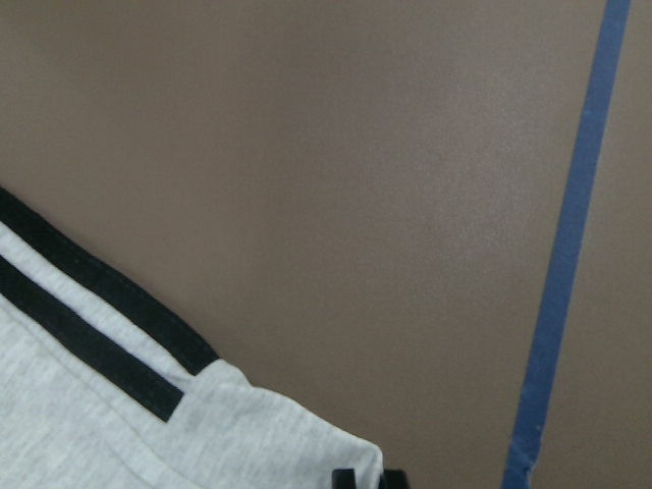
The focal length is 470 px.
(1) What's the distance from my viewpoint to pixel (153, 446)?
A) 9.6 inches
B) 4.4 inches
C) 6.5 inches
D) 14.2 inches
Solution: C) 6.5 inches
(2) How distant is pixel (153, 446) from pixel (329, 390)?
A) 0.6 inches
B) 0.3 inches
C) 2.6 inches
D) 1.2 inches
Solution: C) 2.6 inches
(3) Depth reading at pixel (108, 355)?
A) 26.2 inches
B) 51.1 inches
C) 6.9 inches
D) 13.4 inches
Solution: C) 6.9 inches
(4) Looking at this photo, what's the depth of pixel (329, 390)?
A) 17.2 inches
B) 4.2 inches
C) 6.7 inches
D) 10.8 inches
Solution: C) 6.7 inches
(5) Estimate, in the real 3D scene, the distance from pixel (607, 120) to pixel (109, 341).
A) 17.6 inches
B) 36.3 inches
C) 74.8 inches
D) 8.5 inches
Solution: D) 8.5 inches
